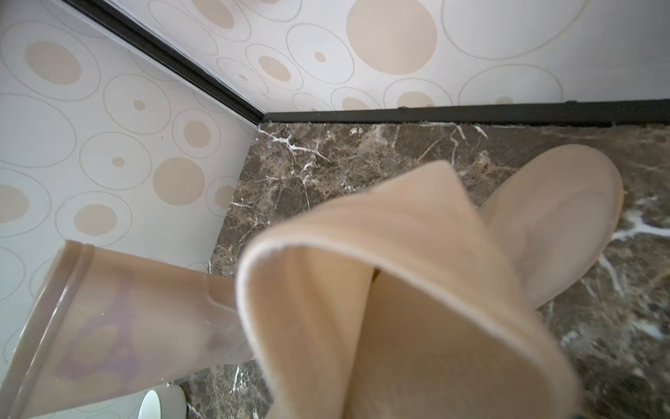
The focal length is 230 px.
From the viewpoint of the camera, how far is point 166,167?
517mm

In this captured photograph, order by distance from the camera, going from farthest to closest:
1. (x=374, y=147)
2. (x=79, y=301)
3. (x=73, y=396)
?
(x=374, y=147), (x=73, y=396), (x=79, y=301)

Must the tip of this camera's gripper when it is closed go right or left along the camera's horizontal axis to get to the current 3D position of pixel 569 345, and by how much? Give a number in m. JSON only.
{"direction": "right", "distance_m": 0.195}

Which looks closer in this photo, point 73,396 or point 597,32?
point 597,32

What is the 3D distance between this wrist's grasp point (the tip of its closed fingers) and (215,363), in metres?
0.296

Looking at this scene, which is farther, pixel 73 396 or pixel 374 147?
pixel 374 147

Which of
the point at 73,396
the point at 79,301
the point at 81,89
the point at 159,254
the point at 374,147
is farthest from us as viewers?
the point at 159,254

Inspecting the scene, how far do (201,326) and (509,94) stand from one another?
43.3 cm

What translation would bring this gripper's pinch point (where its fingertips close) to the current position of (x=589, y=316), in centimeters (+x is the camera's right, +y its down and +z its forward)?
(20.8, 3.2, 9.6)

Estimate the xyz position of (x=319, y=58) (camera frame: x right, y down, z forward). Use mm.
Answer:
(-21, -205, 344)

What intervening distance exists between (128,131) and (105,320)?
0.399m

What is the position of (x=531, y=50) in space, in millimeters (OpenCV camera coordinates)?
(188, -140, 222)

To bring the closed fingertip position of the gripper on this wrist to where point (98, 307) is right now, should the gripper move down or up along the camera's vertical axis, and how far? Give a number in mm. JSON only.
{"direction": "down", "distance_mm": 28}

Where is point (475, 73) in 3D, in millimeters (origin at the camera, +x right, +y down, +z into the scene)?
(162, -144, 267)

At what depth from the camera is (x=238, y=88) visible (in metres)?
0.538

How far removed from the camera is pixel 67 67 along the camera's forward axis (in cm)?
38.9

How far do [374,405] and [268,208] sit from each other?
17.30 inches

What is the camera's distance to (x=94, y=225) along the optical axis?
0.450 metres

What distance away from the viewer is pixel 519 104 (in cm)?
27.6

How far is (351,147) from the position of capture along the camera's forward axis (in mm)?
387

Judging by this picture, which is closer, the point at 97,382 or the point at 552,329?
the point at 552,329

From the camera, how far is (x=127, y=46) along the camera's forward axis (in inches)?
17.12

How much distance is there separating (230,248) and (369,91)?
1.370 feet

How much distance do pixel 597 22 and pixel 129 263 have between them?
1.444 feet

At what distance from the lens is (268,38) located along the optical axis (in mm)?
342

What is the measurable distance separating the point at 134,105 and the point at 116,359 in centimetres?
43.7

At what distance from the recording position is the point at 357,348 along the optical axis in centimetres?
8.8
